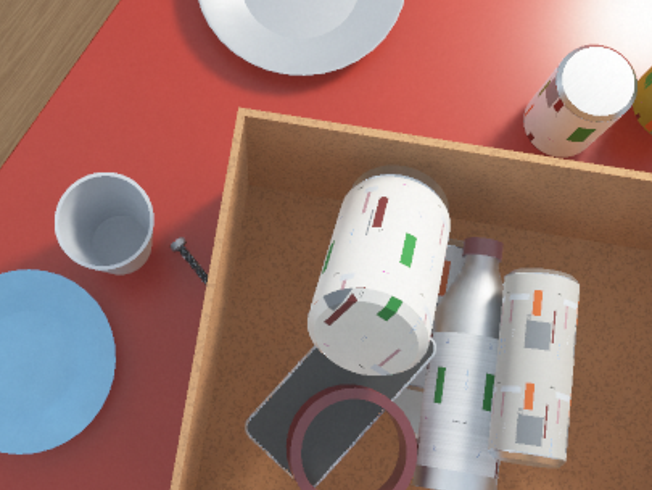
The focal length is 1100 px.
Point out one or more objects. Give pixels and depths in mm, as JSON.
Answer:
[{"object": "can", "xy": [535, 368], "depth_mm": 774}, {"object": "bottle", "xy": [462, 379], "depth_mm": 810}]

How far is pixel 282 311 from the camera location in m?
0.97

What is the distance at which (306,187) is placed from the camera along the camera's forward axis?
3.164 feet

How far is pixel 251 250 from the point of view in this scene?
97.9 cm

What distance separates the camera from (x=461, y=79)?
1021mm

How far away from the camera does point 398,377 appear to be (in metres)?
0.82

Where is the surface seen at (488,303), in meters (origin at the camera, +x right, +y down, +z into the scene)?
(0.120, 0.043, 0.824)

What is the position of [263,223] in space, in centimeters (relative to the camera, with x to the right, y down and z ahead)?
(-5.6, -1.9, 98.4)

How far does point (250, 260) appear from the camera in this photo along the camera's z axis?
3.207 ft

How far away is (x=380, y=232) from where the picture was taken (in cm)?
75.0

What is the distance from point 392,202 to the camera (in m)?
0.77

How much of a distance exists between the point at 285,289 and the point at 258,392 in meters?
0.09
